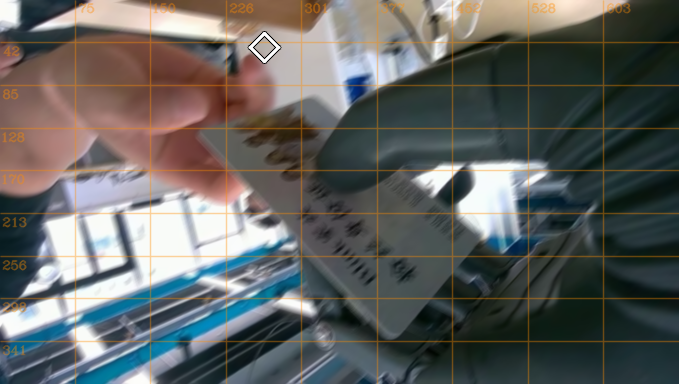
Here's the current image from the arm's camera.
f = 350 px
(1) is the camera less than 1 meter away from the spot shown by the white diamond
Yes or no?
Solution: yes
